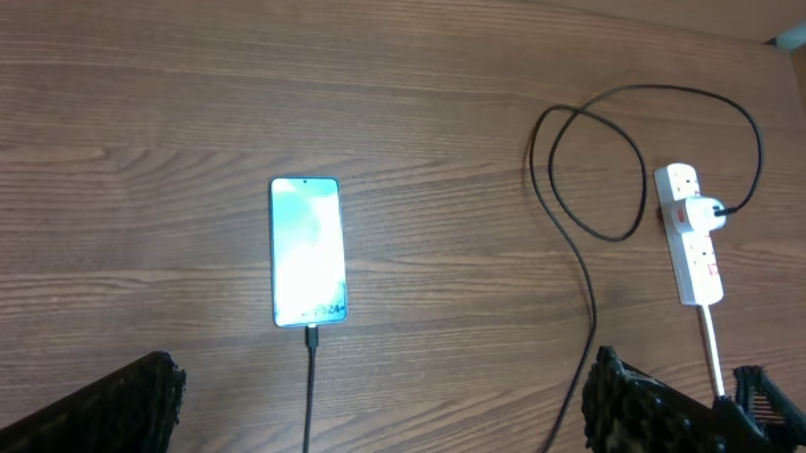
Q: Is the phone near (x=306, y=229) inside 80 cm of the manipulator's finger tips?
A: Yes.
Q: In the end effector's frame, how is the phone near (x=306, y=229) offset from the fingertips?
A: Left: 8.9 cm, down: 13.7 cm and forward: 34.3 cm.
